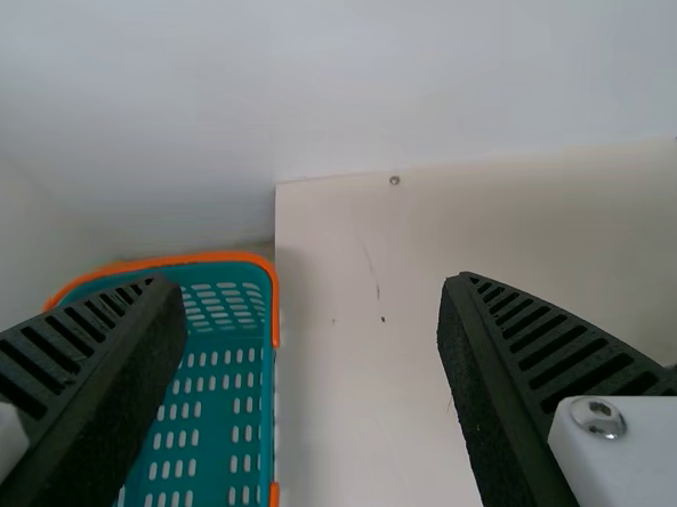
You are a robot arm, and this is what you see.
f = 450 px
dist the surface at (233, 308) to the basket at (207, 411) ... 14.1cm
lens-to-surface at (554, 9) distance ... 44.2cm
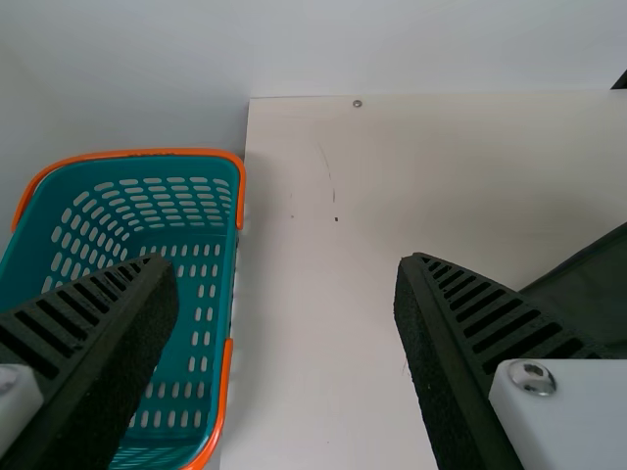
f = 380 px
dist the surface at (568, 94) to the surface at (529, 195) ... 21.0cm
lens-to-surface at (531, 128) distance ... 55.5cm
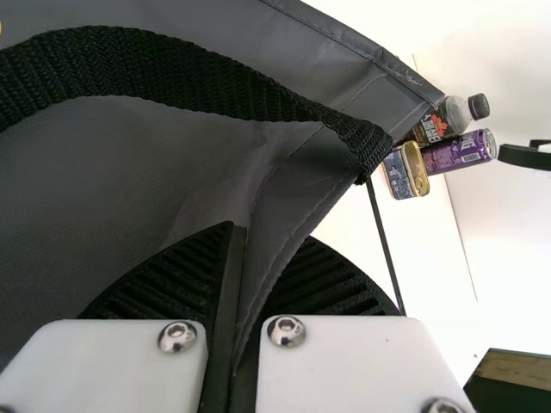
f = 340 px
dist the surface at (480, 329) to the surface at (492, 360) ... 190.5cm
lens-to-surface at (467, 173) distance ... 70.3cm
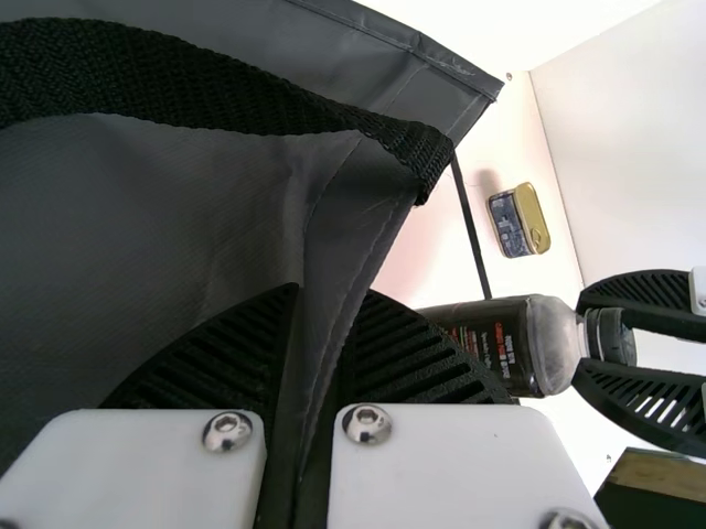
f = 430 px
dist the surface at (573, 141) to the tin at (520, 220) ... 26.7cm
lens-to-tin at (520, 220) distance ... 55.0cm
